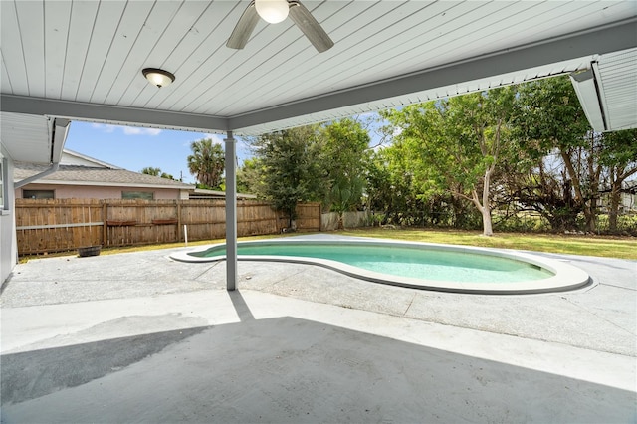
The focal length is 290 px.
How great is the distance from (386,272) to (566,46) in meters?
5.45

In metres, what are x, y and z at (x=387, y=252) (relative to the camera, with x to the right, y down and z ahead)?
(2.17, 1.26, 9.02)

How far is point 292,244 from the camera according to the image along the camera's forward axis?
9.79 m

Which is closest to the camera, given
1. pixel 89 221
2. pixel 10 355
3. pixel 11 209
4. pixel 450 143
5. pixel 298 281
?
pixel 10 355

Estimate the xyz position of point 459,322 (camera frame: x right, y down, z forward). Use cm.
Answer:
(152, 120, 310)

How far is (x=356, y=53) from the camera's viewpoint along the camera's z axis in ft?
7.89

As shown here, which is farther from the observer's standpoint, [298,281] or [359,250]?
[359,250]

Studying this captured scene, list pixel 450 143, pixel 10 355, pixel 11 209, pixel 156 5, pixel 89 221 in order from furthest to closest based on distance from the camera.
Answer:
pixel 450 143 → pixel 89 221 → pixel 11 209 → pixel 10 355 → pixel 156 5

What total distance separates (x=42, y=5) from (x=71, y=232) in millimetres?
8911

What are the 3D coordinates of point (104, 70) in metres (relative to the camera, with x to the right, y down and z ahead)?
(-1.93, -1.27, 2.58)

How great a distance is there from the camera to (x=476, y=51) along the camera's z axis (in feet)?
7.77

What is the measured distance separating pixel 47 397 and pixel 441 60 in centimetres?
391

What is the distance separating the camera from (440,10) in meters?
1.86

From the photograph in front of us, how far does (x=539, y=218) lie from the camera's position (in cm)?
1212

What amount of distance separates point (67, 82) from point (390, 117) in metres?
12.3

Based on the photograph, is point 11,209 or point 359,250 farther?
point 359,250

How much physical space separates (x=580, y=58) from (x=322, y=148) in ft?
39.7

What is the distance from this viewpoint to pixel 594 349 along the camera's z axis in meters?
2.53

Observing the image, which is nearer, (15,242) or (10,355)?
(10,355)

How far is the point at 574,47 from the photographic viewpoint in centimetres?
208

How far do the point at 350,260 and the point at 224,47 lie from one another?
6992 mm

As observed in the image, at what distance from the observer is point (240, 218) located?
12.1 metres

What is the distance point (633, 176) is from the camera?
1034 cm
